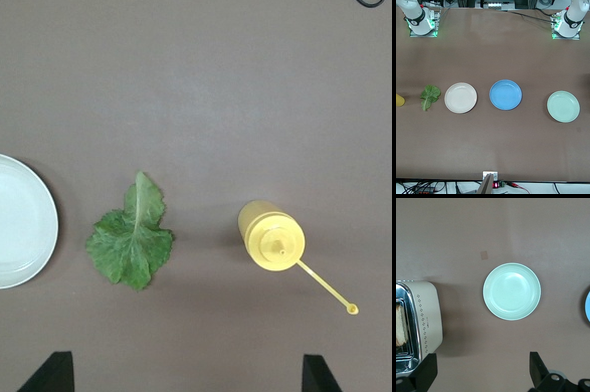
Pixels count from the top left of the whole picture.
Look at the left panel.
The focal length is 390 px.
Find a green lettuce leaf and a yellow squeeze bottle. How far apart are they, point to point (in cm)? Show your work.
Green lettuce leaf: pixel (134, 236), depth ~ 55.9 cm
Yellow squeeze bottle: pixel (272, 234), depth ~ 40.9 cm
Difference across the image ~ 17.7 cm
Depth difference = 55.9 - 40.9 = 15.0 cm
Total distance = sqrt(difference across the image**2 + depth difference**2) = sqrt(17.7**2 + 15.0**2) = 23.2 cm
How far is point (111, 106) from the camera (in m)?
0.553
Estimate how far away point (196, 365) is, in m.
0.610
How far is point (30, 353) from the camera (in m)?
0.605
